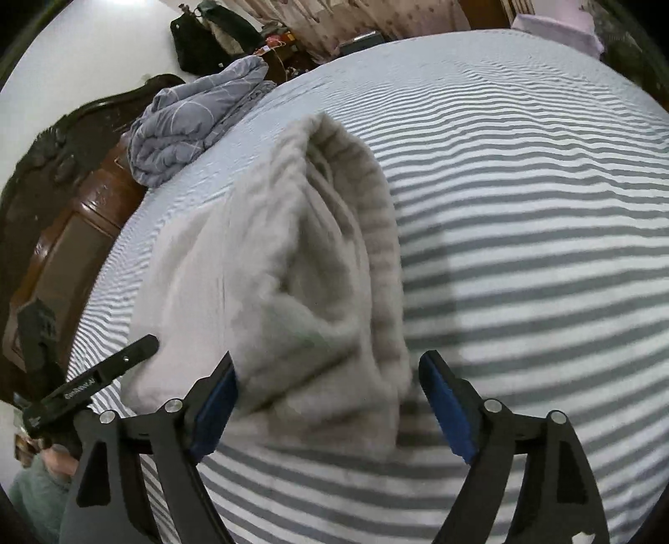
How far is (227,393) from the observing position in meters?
0.086

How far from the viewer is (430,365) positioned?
9.8cm

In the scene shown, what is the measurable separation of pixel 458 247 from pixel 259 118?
73.0 centimetres

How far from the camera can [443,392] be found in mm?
82

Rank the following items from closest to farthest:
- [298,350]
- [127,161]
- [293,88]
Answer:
1. [298,350]
2. [293,88]
3. [127,161]

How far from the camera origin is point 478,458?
0.049 m

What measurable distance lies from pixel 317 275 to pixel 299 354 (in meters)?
0.032

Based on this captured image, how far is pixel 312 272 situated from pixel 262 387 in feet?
0.165

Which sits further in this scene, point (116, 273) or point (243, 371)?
point (116, 273)

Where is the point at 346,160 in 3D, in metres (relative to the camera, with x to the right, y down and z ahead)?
(0.008, -0.076, 0.146)

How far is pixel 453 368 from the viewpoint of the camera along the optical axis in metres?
0.114

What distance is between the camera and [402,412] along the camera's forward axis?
0.116m

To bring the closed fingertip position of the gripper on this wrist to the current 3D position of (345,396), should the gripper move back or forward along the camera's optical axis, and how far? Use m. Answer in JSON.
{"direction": "back", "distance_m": 0.036}

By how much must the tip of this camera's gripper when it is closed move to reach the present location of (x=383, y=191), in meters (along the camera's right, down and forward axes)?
(0.030, -0.093, 0.021)

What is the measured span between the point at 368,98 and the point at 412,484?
0.483 meters

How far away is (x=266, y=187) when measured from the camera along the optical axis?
0.108m

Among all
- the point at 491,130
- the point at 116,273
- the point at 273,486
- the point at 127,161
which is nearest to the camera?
the point at 273,486

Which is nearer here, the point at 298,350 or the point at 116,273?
the point at 298,350

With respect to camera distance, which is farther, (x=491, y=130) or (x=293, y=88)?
(x=293, y=88)

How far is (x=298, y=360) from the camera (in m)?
0.090

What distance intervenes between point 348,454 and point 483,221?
160 millimetres

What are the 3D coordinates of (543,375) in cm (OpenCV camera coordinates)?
(10.2, 4.4, 8.9)

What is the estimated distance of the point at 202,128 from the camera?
2.265 ft

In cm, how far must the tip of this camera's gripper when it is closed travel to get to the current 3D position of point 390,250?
6.3

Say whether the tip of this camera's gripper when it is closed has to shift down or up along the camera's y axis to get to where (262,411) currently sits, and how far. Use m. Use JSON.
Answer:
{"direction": "down", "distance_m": 0.022}

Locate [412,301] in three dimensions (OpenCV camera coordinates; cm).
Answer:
(4.6, 0.9, 14.3)

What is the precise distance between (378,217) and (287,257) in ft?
0.246
